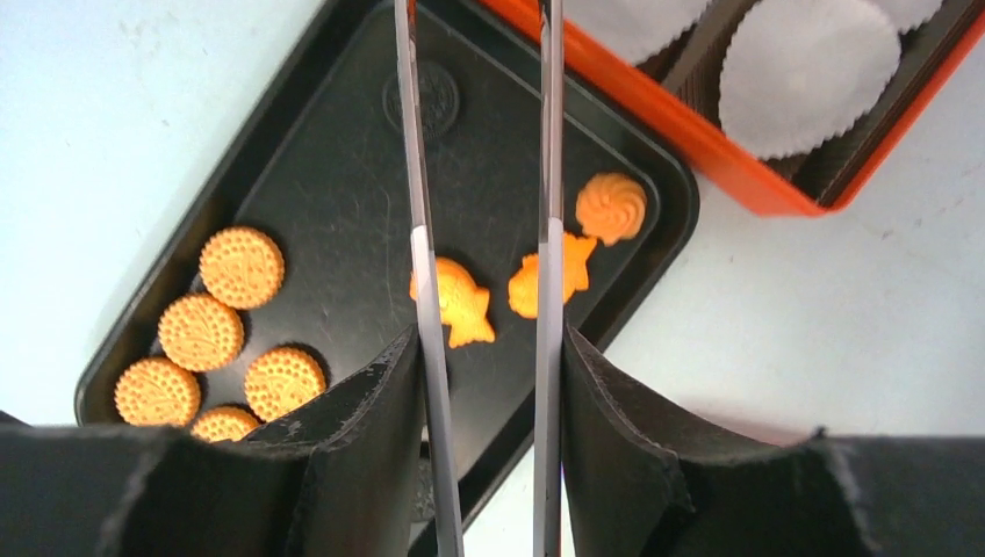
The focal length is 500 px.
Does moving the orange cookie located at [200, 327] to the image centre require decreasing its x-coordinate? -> No
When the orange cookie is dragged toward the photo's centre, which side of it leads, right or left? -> Right
